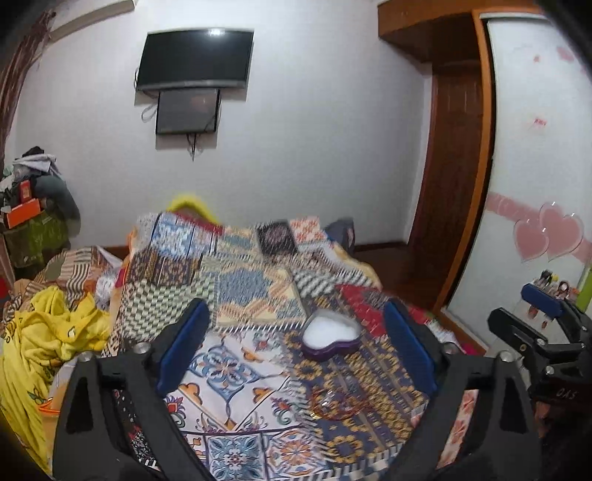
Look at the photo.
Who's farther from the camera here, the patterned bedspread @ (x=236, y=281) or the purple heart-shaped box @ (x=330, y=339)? The patterned bedspread, it's more distant.
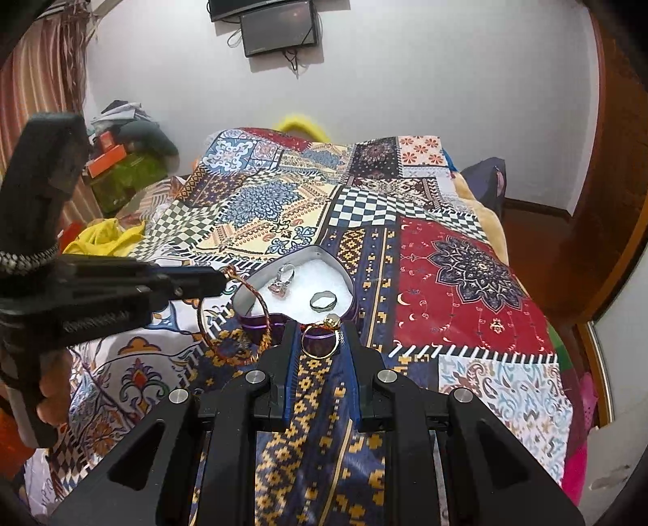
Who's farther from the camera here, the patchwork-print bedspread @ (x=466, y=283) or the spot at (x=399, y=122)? The spot at (x=399, y=122), it's more distant.
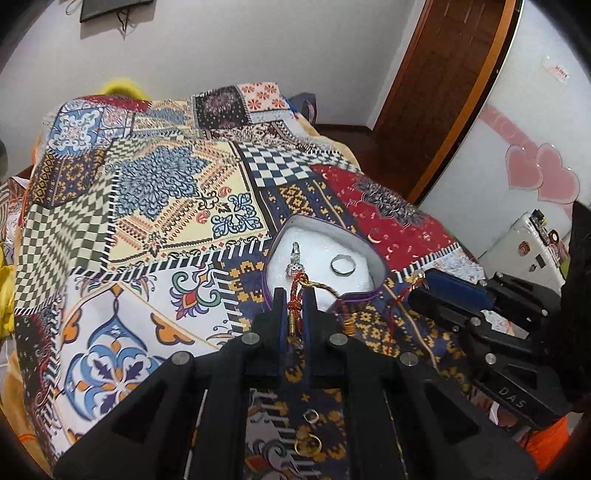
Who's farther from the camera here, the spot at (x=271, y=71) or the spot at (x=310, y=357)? The spot at (x=271, y=71), it's more distant.
